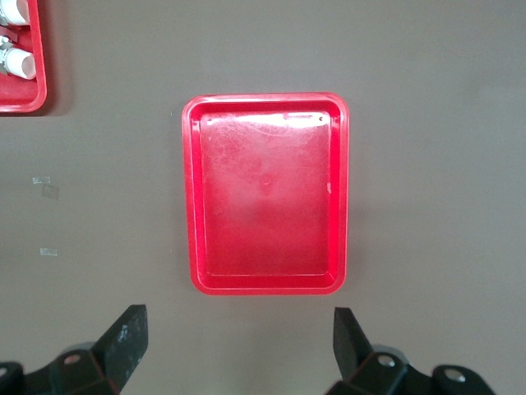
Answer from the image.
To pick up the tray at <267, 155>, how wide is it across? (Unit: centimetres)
26.6 cm
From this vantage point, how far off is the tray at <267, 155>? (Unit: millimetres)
537 mm
